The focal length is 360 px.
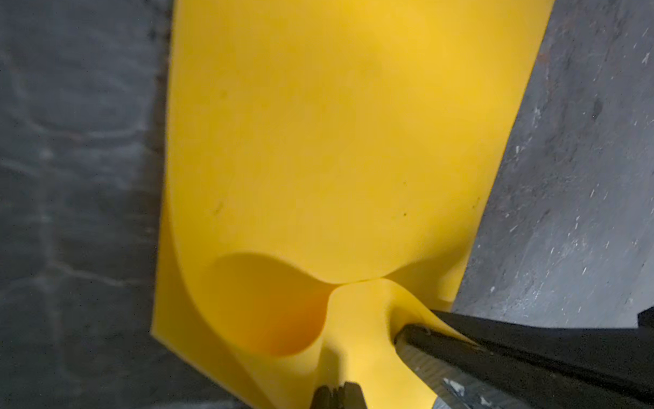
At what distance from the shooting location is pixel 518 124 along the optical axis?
11.7 cm

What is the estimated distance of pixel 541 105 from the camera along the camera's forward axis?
0.125m

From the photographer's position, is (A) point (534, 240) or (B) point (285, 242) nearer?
(B) point (285, 242)

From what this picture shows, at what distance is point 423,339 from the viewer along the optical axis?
97 millimetres

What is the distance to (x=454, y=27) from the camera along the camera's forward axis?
0.262 ft

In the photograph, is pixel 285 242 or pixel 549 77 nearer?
pixel 285 242

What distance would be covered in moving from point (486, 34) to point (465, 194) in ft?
0.136

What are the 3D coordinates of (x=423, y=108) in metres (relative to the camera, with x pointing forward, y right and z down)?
(0.082, 0.022, -0.021)

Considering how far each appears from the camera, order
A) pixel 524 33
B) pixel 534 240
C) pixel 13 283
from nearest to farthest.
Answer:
pixel 13 283 < pixel 524 33 < pixel 534 240

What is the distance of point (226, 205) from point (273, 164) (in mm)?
10

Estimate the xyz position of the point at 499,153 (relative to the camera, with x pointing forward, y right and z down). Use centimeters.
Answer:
(11.4, 5.6, -1.5)

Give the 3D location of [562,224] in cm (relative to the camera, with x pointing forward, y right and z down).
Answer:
(18.7, 12.5, 1.0)

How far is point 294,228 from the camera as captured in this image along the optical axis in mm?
70

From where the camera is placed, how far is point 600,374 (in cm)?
8.0

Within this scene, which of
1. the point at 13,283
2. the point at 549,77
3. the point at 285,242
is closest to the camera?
the point at 13,283

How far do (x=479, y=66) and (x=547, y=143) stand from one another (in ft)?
0.223

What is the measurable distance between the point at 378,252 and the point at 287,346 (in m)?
0.030

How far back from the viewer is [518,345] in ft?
0.289

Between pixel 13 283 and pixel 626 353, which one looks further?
pixel 626 353

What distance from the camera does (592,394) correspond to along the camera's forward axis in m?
0.078

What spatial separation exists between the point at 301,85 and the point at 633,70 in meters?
0.212

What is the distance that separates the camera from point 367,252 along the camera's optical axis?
0.284 ft

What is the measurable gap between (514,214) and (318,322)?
0.098 meters
